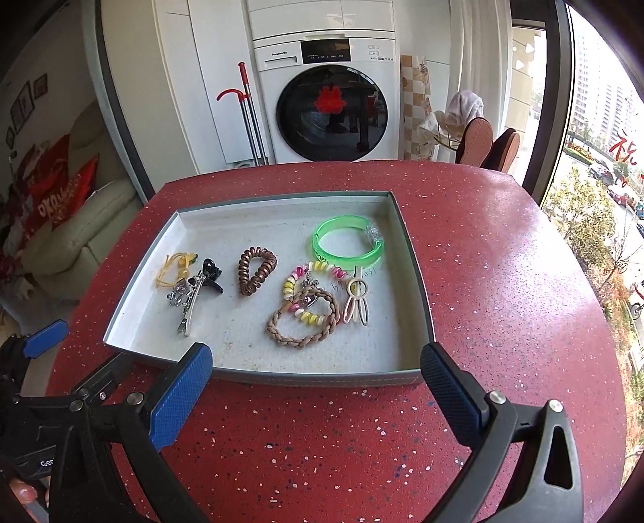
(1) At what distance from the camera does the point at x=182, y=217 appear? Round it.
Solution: That's 31 centimeters.
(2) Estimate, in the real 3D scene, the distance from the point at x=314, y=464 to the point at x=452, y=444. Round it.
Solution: Approximately 10 centimeters.
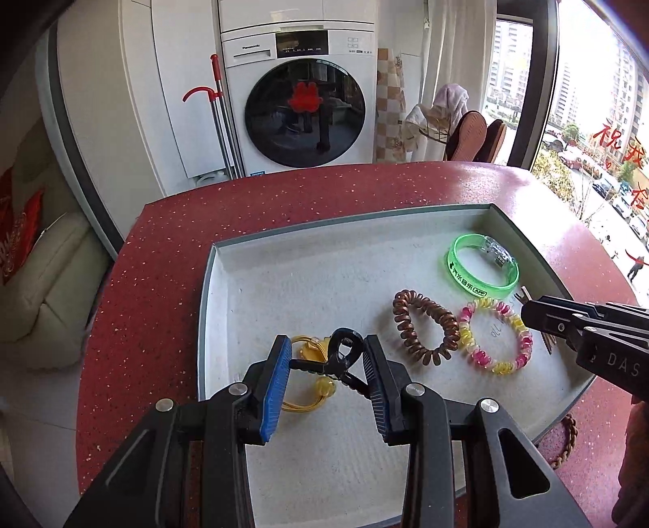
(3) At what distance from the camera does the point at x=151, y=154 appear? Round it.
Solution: That's 58 centimeters.
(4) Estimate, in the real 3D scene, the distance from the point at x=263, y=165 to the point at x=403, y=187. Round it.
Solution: Approximately 88 centimeters.
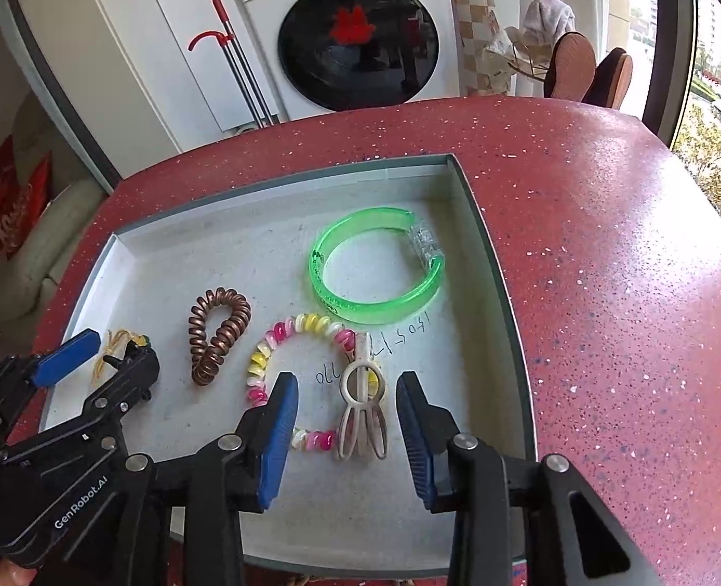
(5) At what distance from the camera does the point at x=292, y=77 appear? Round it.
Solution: That's 86 centimeters.
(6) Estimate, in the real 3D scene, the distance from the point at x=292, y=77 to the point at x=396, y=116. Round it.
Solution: Approximately 81 centimeters.
